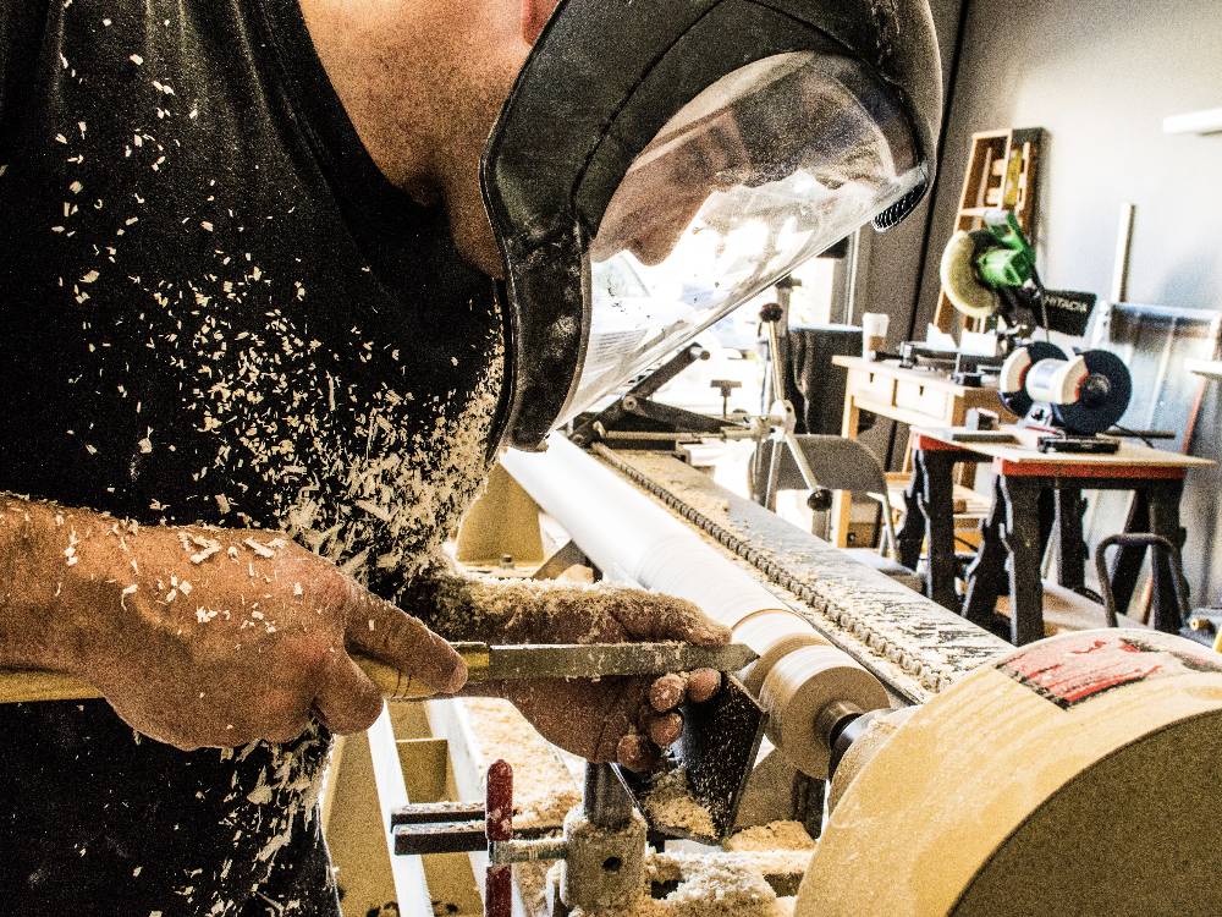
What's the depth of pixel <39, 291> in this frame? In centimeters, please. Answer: Roughly 60.6 centimeters
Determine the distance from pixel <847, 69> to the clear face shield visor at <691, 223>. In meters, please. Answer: Roughly 0.121 meters
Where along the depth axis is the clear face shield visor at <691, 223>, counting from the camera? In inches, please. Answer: Roughly 28.0 inches
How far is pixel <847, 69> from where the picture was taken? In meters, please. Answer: Roughly 0.640 meters
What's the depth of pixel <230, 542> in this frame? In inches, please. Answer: Roughly 24.3 inches
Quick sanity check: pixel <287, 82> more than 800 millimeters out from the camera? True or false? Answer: False
